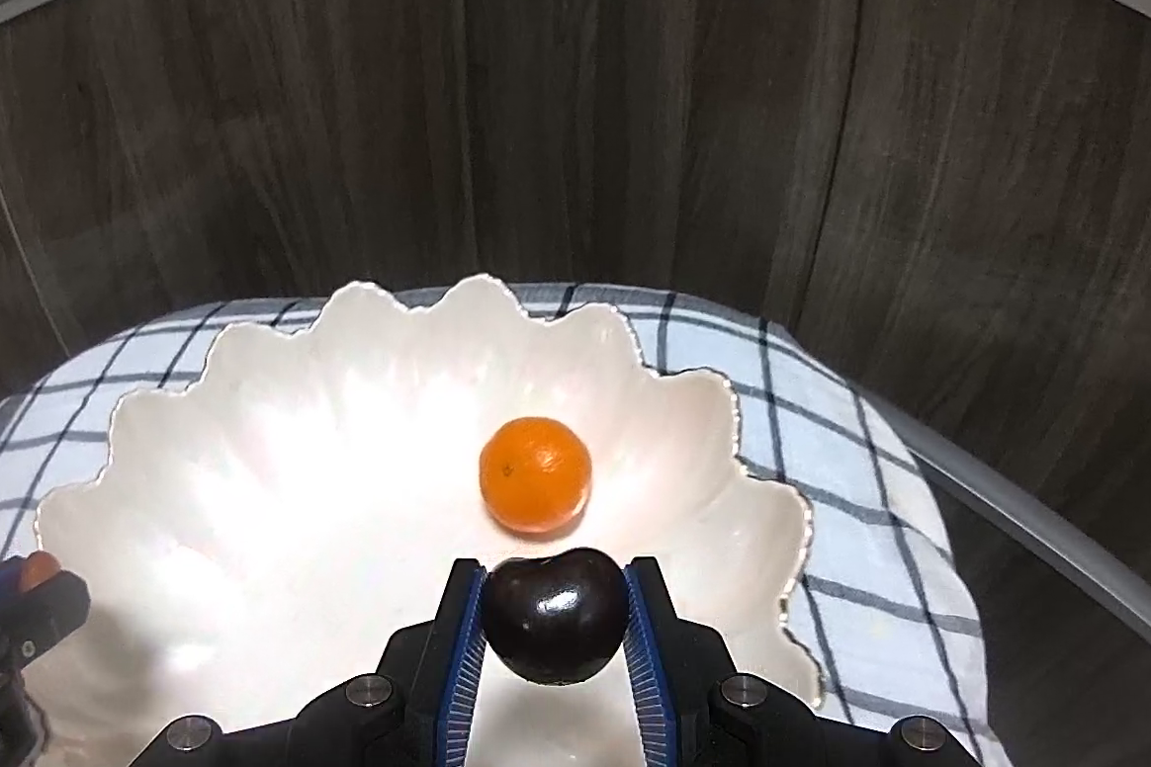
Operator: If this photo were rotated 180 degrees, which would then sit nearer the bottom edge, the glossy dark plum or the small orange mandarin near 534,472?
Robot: The small orange mandarin.
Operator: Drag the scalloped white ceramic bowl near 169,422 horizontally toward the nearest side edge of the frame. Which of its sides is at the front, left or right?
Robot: Left.
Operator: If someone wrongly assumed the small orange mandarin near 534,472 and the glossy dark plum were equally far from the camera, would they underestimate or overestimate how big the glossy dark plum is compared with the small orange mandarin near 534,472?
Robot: Overestimate.
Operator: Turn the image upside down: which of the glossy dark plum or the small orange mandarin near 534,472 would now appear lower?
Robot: The small orange mandarin.
